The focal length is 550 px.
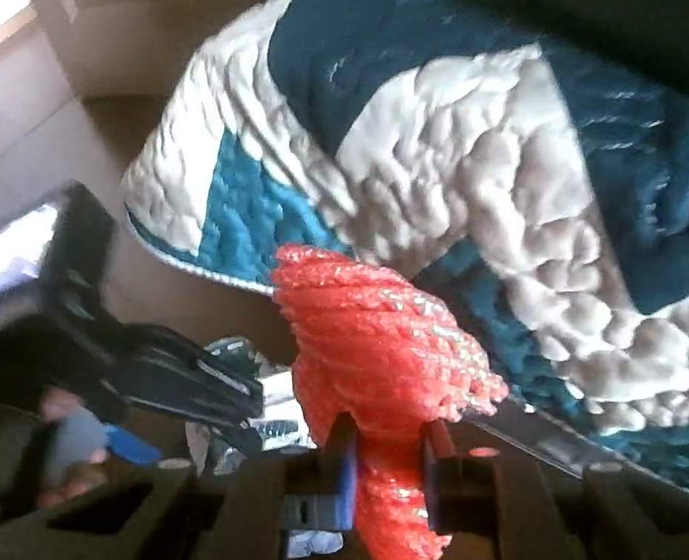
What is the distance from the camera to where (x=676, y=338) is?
6.91 inches

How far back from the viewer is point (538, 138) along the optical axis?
0.567 feet

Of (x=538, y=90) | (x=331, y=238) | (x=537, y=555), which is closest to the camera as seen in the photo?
(x=537, y=555)

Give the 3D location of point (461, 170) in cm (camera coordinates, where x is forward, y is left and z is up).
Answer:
(20.0, -4.3, 4.1)

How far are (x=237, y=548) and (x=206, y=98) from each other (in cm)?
25.8

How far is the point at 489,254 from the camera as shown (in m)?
0.216

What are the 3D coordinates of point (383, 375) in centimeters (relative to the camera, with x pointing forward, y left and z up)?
(13.3, -0.9, -2.3)

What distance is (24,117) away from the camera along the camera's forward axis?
119.6cm

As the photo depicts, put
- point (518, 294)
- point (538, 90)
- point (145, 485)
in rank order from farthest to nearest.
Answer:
point (518, 294) → point (538, 90) → point (145, 485)

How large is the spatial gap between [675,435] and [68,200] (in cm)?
28.7

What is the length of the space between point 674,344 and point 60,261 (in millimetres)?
241

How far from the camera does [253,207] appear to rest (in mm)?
326

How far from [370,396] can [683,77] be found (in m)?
0.164

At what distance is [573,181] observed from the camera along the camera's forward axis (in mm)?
170

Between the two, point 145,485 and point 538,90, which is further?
point 538,90

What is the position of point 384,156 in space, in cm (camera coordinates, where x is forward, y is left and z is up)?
(22.0, -1.6, 5.0)

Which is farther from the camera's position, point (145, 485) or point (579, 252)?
point (579, 252)

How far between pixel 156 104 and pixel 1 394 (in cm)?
95.6

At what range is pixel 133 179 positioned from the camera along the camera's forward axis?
0.345 metres

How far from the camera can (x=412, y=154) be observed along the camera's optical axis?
0.690 feet

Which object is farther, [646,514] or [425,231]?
[425,231]

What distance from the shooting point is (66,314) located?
0.210 m

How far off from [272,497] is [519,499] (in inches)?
1.45
